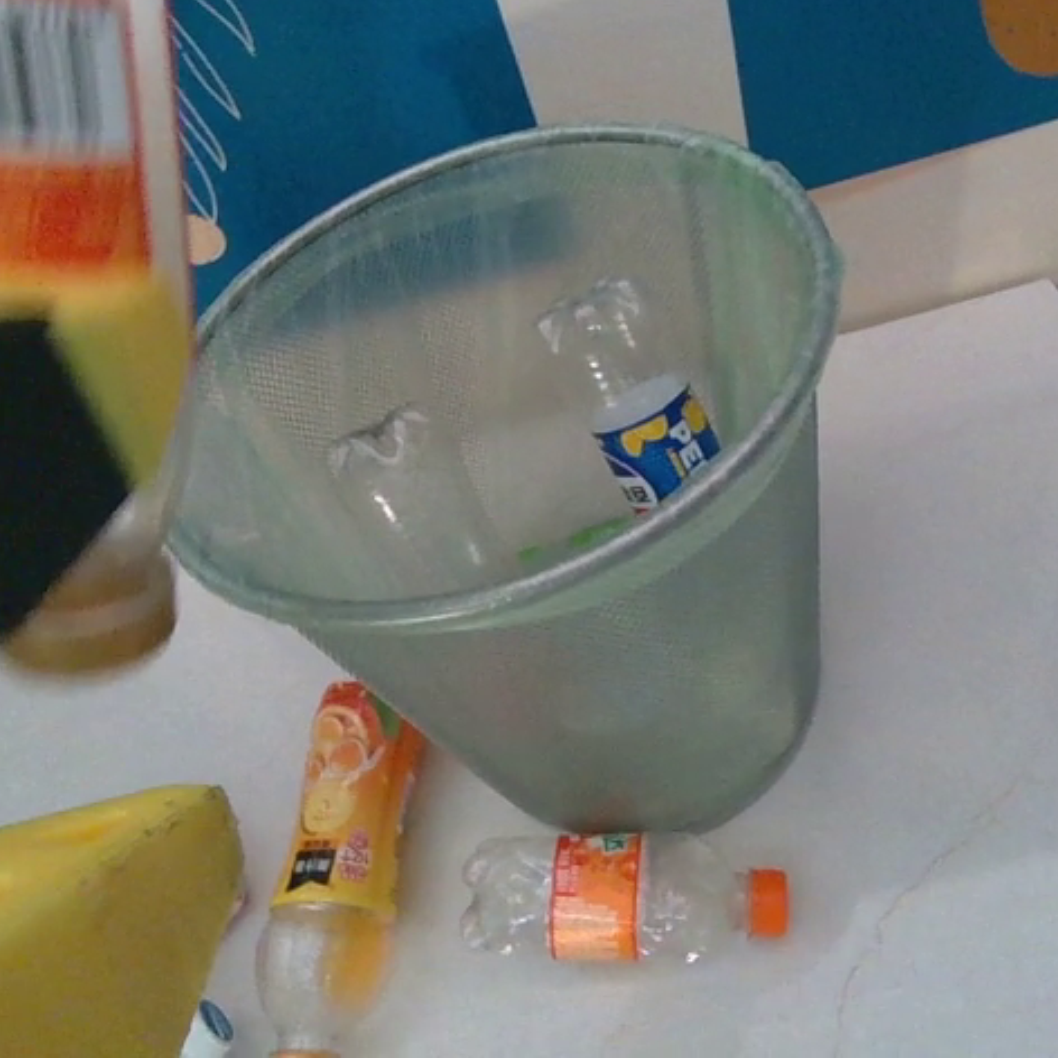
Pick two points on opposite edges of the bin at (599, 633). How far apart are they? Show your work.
Actual size ≈ 29.3 cm
Edge pixels: (487, 780), (520, 133)
Apparent size = sqrt((520 - 487)^2 + (780 - 133)^2) = 648 px
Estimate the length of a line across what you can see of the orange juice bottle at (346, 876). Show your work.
Actual size ≈ 5.5 cm
Edge pixels: (287, 862), (394, 888)
Apparent size = sqrt((394 - 287)^2 + (888 - 862)^2) = 110 px
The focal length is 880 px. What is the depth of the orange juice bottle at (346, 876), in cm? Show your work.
Distance from the camera = focal length * actual size / apparent size = 880 * 5.5 / 110 = 44.0 cm
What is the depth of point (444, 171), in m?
0.406
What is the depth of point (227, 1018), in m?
0.461
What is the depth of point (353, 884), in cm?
43.8
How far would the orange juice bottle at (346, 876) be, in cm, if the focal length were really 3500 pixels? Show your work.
Distance from the camera = focal length * actual size / apparent size = 3500 * 5.5 / 110 = 175.0 cm
